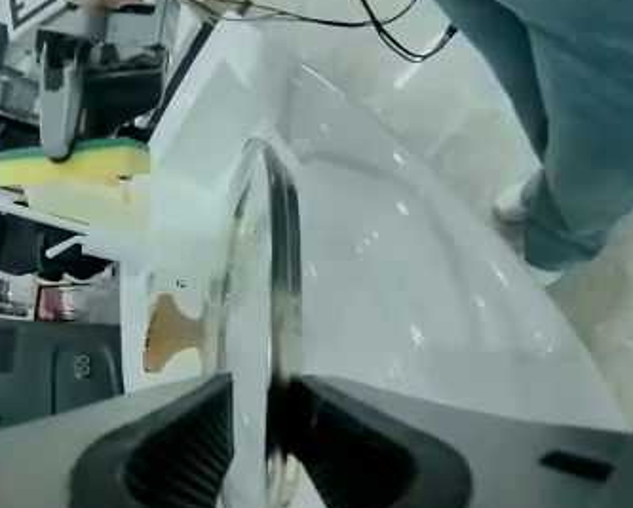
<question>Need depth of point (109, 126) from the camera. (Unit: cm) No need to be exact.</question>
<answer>21</answer>
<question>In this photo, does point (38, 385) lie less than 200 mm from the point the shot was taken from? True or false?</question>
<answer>false</answer>
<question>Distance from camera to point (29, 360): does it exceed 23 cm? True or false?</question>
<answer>true</answer>
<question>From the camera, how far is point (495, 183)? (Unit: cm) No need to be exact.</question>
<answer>84</answer>
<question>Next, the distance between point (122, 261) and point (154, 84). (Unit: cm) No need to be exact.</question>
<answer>32</answer>
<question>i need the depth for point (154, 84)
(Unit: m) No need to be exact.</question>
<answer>0.23</answer>
